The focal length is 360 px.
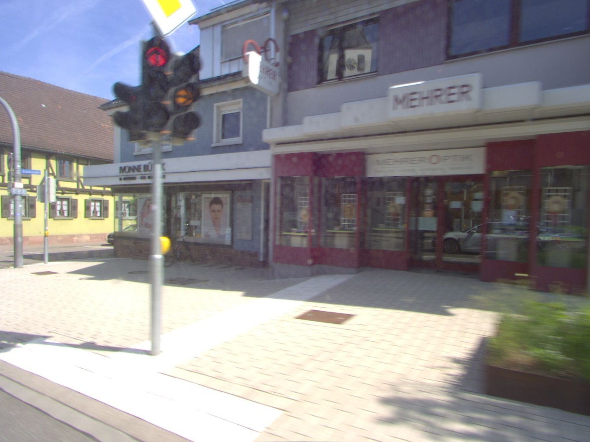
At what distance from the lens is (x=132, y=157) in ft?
14.4

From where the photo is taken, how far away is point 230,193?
12.7 meters

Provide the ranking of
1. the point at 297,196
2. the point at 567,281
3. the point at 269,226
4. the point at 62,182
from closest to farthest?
the point at 567,281
the point at 269,226
the point at 297,196
the point at 62,182

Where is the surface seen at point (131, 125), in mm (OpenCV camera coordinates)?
(-1818, -1023, 4070)

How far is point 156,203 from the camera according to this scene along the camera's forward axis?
18.4 meters

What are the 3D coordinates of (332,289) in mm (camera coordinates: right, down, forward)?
(707, 1243, 6772)

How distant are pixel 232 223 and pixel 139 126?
8.72 metres

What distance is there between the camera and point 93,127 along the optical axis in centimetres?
425

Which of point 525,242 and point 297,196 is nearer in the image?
point 525,242

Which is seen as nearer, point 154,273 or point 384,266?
point 384,266

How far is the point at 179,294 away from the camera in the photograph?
23.8 feet

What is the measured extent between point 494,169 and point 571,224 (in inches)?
62.2

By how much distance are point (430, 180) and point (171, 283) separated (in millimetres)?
6752

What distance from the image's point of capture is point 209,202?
1400cm

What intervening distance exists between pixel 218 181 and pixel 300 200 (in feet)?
12.5

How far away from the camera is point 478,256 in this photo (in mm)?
7093

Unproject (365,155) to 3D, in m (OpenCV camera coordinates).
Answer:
(1.66, -1.47, 8.48)

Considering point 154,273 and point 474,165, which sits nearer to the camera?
point 474,165

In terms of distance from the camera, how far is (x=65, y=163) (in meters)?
30.4

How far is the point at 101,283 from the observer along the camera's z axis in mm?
8905

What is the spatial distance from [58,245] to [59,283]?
20.0 m

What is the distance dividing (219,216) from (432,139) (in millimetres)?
8945

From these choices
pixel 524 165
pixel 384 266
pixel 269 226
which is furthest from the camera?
pixel 269 226
